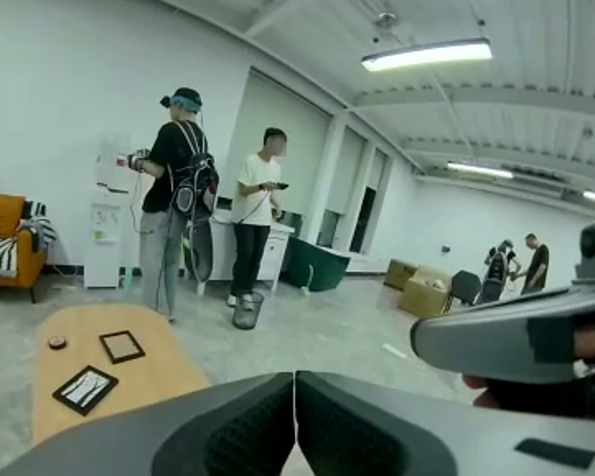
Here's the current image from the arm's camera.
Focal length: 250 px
A string stretched from pixel (144, 191) to pixel (505, 285) would measure 5.27 m.
From the lens, pixel (379, 317) is about 2.82 m away.
In camera coordinates, pixel (332, 298) has a depth of 3.05 m.
